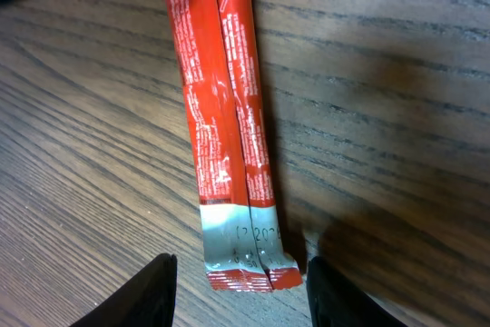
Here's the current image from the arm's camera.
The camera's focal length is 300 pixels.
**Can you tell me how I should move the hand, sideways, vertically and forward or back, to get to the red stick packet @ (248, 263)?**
Right: 0.001 m, up: 0.001 m, forward: 0.002 m.

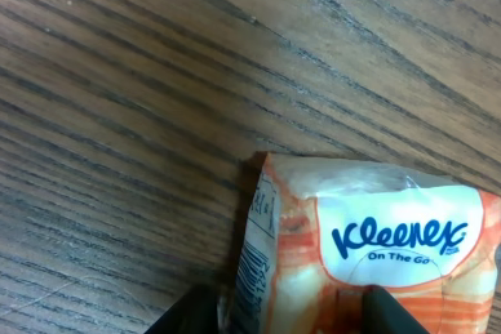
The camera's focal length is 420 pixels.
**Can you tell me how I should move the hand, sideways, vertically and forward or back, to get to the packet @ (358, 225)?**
Right: 0.013 m, up: 0.024 m, back: 0.002 m.

